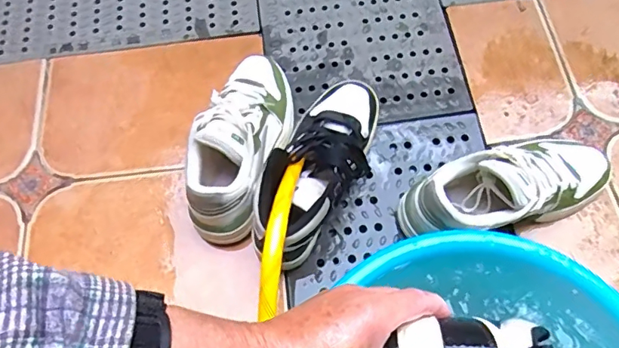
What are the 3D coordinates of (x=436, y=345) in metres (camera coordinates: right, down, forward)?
(0.089, 0.120, 0.344)

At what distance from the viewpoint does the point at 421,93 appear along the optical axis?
73.3cm

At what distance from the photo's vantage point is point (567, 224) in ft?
2.08

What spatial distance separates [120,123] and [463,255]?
20.74 inches

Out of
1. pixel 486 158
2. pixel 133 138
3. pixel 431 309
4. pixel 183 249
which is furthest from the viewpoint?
pixel 133 138

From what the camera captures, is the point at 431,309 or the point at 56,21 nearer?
the point at 431,309

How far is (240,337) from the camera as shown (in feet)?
0.95

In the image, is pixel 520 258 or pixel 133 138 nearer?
pixel 520 258

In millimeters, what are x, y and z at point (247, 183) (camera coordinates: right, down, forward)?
(-74, 11, 594)

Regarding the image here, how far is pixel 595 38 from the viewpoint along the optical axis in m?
0.74

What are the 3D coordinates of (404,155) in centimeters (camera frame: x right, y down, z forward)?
(13.3, -2.5, 68.6)

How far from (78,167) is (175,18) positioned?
11.93 inches

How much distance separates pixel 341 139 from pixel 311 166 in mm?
51

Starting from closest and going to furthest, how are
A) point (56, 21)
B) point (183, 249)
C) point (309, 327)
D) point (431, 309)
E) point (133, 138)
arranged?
1. point (309, 327)
2. point (431, 309)
3. point (183, 249)
4. point (133, 138)
5. point (56, 21)

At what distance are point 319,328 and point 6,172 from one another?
2.006 ft

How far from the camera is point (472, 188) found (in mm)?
614

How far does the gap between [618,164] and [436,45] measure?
0.30 metres

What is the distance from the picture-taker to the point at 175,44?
813mm

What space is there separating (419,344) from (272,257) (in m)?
0.22

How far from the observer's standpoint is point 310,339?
29.7 centimetres

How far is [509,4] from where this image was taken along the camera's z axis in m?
0.78

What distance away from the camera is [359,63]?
76.1cm

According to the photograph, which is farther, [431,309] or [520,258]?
[520,258]
